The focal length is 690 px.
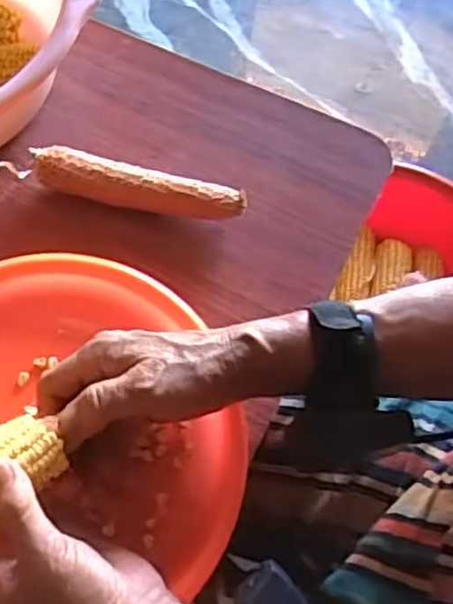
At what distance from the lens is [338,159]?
571 millimetres

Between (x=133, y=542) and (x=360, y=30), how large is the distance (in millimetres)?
1181

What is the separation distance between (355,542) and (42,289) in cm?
27.1

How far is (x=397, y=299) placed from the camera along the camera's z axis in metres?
0.450

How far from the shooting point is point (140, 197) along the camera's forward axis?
1.692 ft

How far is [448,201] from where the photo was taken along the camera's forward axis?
1090 mm

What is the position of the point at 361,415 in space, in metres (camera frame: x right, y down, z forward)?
(0.077, 0.063, 0.438)

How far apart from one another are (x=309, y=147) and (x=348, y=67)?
836mm

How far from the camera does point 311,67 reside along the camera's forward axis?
4.339ft

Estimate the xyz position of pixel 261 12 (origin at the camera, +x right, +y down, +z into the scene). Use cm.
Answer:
(7.3, -59.2, 136.3)

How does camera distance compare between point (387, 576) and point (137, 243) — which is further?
point (137, 243)

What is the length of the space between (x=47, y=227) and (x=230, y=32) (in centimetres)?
96.6

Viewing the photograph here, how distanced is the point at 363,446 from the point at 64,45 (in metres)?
0.332

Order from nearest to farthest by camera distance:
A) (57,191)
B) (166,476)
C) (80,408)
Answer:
(80,408)
(166,476)
(57,191)

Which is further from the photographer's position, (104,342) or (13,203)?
(13,203)

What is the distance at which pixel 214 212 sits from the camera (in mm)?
511

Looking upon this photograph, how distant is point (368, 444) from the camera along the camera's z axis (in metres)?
0.442

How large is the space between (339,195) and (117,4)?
977mm

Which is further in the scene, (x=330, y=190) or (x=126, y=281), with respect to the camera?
(x=330, y=190)

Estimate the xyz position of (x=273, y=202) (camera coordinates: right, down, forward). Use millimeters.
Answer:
(36, -80, 549)

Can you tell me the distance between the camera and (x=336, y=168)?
1.858 ft

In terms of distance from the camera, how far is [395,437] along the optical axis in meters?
0.443

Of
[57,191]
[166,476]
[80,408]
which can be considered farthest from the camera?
[57,191]
